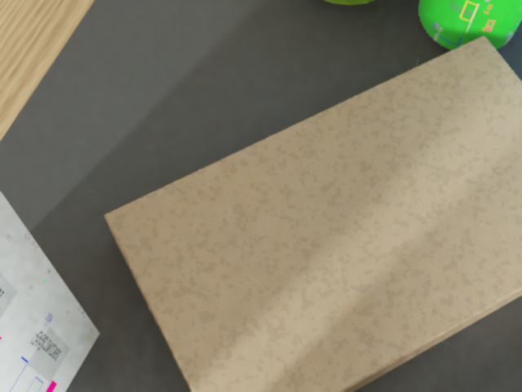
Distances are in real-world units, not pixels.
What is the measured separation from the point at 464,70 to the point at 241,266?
14.6 cm

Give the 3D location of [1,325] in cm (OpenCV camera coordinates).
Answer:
(-8.0, 4.0, 23.4)

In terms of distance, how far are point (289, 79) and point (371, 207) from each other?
94mm

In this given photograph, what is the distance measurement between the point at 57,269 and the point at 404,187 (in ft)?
0.533

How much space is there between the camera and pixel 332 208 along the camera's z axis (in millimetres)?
334

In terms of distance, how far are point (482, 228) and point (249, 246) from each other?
10.2cm

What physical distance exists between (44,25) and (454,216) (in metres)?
1.043

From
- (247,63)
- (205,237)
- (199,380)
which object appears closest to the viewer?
(199,380)

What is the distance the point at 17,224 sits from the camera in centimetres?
21.5

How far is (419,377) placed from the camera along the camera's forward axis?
331mm

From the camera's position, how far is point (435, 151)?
347mm

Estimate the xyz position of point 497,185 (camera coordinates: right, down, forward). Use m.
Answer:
(0.107, -0.005, 0.340)

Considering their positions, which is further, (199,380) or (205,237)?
(205,237)

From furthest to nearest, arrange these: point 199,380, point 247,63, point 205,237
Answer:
point 247,63, point 205,237, point 199,380

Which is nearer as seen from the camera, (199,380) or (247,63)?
(199,380)

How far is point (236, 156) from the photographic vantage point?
0.343 meters

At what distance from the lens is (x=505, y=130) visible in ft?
1.155

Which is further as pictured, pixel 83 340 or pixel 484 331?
pixel 484 331

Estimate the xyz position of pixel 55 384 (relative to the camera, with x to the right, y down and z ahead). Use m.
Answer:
(-0.084, 0.076, 0.307)

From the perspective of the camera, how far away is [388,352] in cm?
30.8

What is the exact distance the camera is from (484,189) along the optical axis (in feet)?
1.113

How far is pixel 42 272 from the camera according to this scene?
0.806ft

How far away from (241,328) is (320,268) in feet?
0.140
